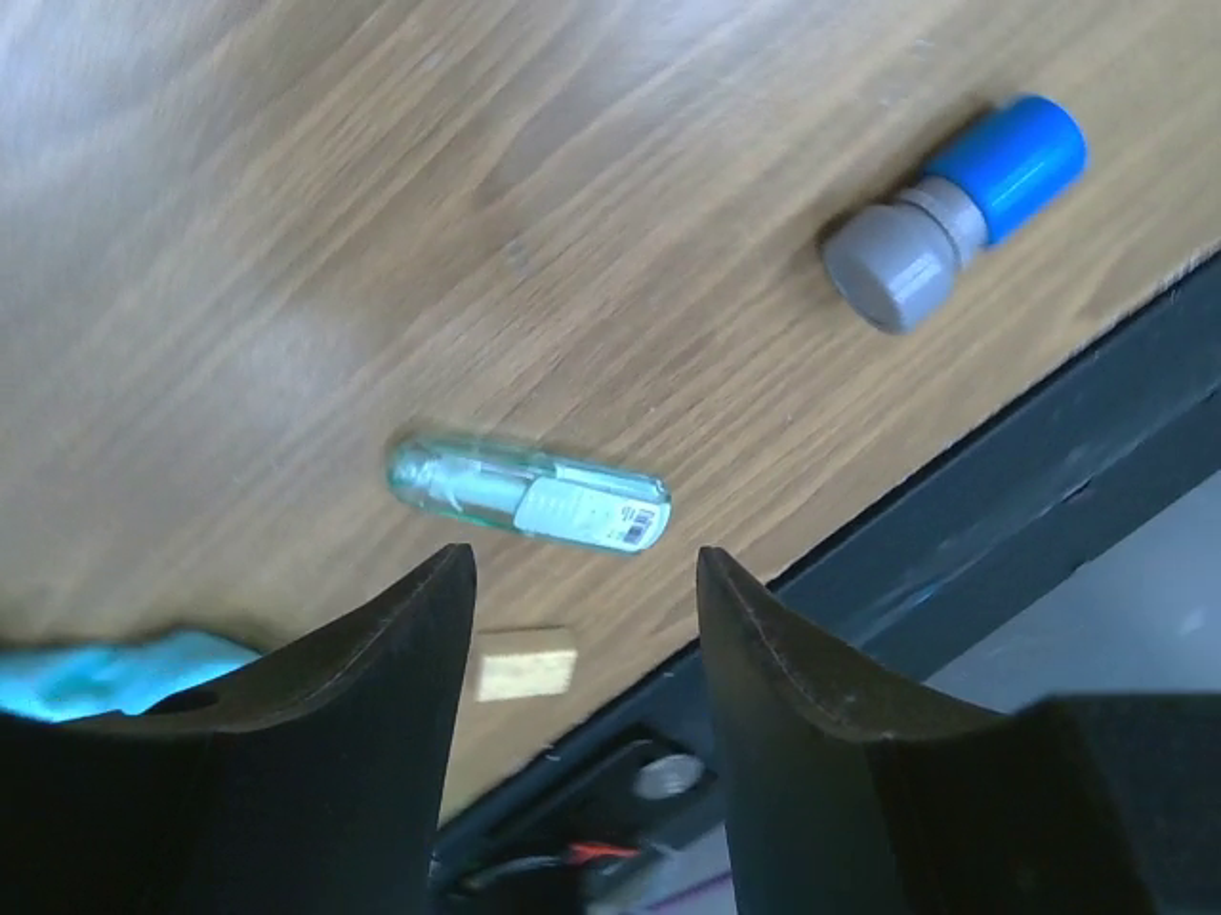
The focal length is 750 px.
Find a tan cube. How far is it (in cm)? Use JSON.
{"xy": [525, 664], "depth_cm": 25.0}
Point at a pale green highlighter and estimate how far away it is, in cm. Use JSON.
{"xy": [529, 496], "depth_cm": 21.0}
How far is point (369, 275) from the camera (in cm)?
17.4
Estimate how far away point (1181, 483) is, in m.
0.342
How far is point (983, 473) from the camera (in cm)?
29.4
